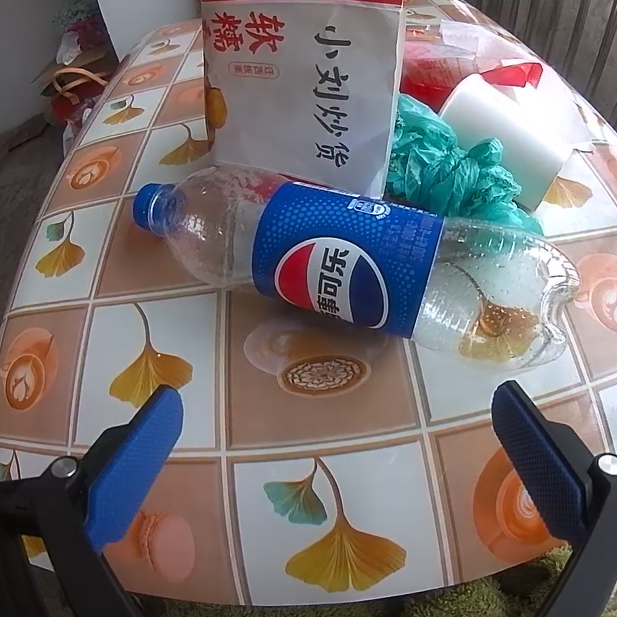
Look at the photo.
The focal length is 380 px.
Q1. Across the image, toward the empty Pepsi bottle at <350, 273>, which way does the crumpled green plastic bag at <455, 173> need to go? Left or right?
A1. Left

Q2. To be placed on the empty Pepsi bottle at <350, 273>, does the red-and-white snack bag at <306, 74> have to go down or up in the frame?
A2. Down

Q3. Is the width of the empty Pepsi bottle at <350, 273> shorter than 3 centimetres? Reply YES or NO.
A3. NO

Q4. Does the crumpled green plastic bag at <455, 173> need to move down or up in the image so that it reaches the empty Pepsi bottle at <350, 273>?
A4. Down

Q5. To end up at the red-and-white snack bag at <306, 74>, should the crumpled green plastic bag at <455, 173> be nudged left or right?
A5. Left

